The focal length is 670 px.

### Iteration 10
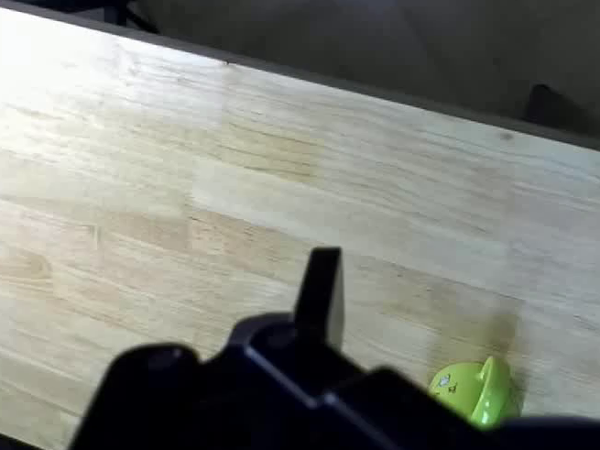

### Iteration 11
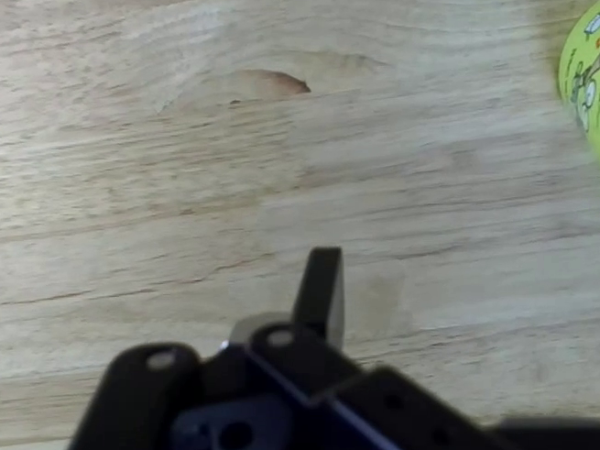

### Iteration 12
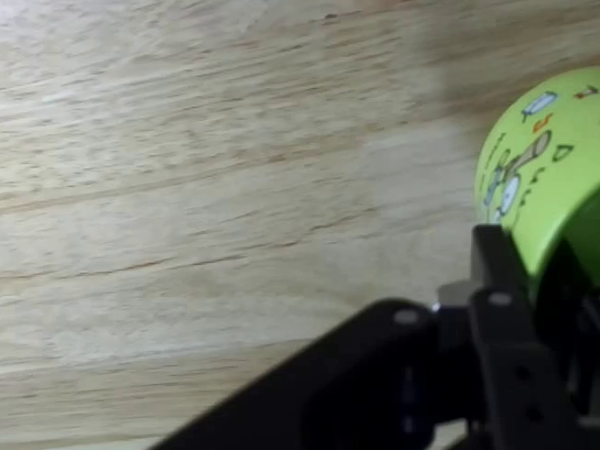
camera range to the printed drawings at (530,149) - 17.3 centimetres.
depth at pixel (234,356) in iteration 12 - 36.6 centimetres.
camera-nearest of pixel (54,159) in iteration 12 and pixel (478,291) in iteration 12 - Pixel (478,291) in iteration 12.
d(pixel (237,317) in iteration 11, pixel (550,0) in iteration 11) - 24.3 centimetres.
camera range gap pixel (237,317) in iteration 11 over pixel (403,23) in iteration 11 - 9.7 centimetres.
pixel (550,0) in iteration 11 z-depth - 29.1 centimetres.
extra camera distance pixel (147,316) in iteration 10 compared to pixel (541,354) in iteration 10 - 15.9 centimetres.
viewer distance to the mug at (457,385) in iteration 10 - 55.1 centimetres.
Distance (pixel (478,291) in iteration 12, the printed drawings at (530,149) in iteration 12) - 6.2 centimetres.
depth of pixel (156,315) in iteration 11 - 40.9 centimetres.
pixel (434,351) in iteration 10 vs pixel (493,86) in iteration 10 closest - Pixel (434,351) in iteration 10.
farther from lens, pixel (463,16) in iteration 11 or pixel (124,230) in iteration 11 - Pixel (124,230) in iteration 11.
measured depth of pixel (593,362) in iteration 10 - 52.9 centimetres.
